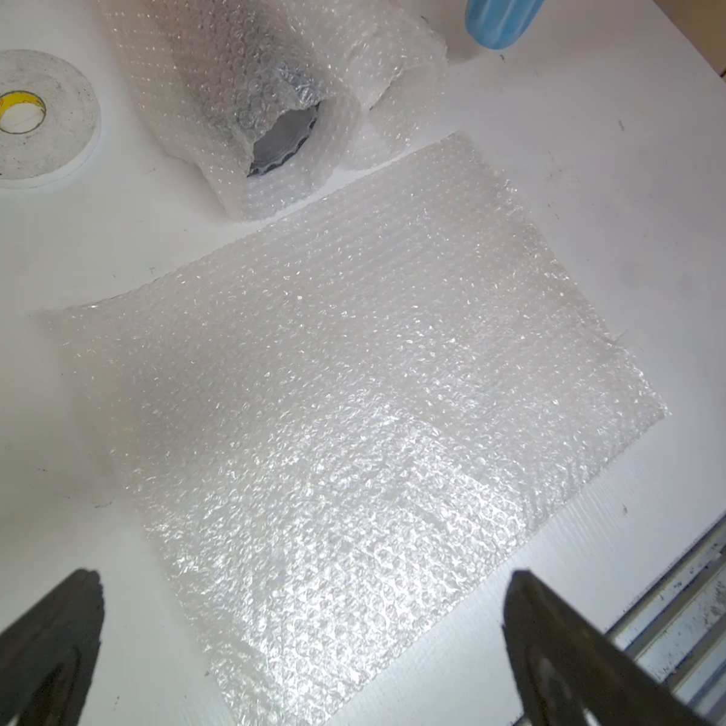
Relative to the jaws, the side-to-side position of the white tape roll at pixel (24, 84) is 0.23m left.
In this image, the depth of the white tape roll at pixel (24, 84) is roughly 0.34m.
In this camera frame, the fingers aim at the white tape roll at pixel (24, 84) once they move up.
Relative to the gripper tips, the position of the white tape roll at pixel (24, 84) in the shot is higher.
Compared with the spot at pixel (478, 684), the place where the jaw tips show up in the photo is higher.
